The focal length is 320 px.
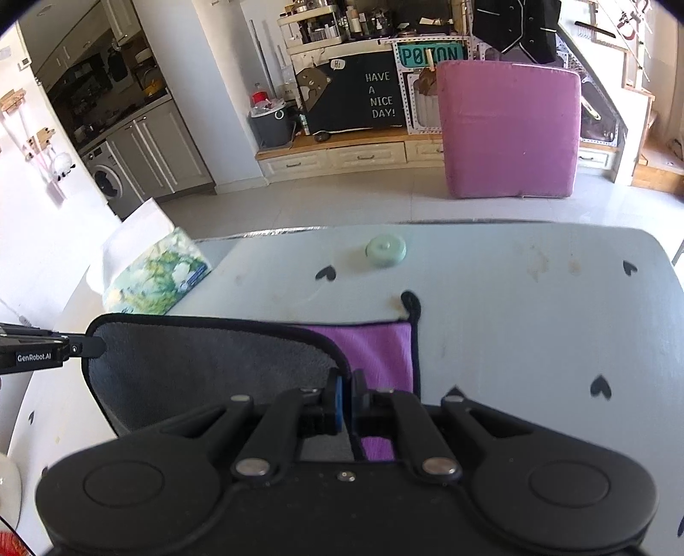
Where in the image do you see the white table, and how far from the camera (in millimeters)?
[535,324], 301 millimeters

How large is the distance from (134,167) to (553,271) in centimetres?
293.2

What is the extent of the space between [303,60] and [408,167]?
36.64 inches

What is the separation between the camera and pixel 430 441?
2.56 inches

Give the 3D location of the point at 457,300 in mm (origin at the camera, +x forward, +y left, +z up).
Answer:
(344, -123, -4)

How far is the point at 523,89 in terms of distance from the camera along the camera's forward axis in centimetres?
108.9

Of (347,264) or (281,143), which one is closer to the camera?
(347,264)

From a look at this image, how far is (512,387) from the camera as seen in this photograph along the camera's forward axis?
26.8 centimetres

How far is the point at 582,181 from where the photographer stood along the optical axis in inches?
59.55

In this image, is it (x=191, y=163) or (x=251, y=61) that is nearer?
(x=251, y=61)

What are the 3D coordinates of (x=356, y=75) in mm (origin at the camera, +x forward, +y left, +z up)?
(1479, -43, 1245)

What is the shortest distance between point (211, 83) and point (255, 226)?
3.278 feet

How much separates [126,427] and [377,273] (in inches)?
12.75

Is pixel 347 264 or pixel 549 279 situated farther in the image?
pixel 347 264

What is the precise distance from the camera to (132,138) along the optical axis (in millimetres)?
1870

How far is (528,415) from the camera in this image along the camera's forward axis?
24.6cm

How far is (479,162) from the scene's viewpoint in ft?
4.633

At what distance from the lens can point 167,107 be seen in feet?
5.481
